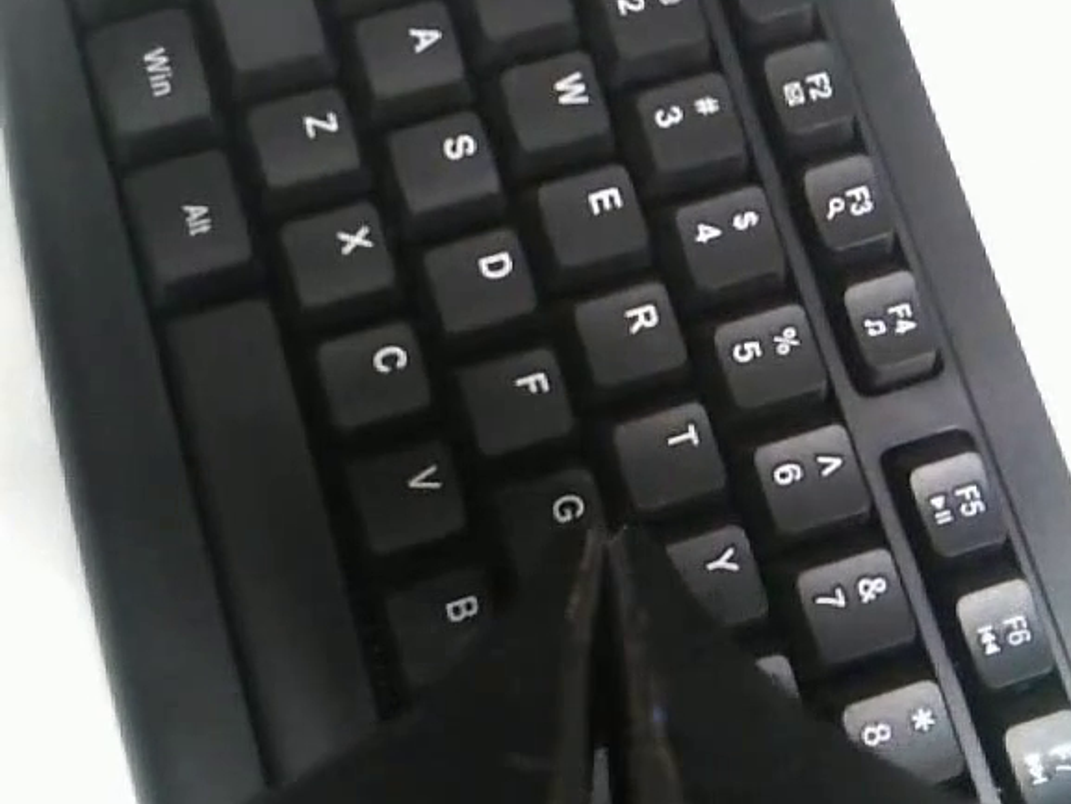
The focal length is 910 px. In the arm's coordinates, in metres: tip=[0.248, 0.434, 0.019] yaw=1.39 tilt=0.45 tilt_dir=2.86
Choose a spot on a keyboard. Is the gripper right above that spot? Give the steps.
Keyboard: at (427, 275)
Spot straight below the gripper: (598, 630)
Gap right in the image: about -0.027 m
Gap up in the image: about 0.052 m
Image right, in the arm's axes = (cos(yaw), sin(yaw)) = (cos(1.39), sin(1.39)) = (0.180, 0.984)
Image up, in the arm's axes = (-sin(yaw), cos(yaw)) = (-0.984, 0.180)
Move = gap right * image right + gap up * image up = -0.027 * (0.180, 0.984) + 0.052 * (-0.984, 0.180) = (-0.056, -0.017) m
Goal = tip + move = (0.248, 0.434) + (-0.056, -0.017) = (0.192, 0.417) m
Length of the move = sqrt((-0.056)^2 + (-0.017)^2) = 0.059 m
Lined up (within 0.02 m)? 0.059 >= 0.02, so no
